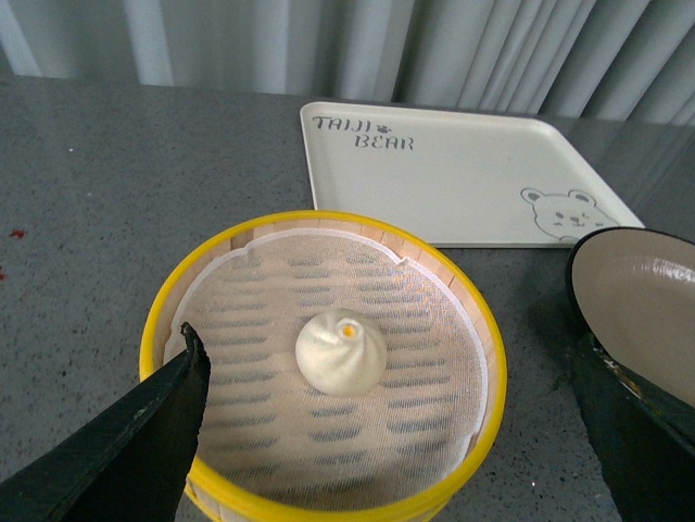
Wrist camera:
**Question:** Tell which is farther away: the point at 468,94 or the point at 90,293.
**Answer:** point at 468,94

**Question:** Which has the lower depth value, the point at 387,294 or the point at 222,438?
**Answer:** point at 222,438

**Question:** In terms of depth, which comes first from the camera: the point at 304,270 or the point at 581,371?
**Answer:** point at 581,371

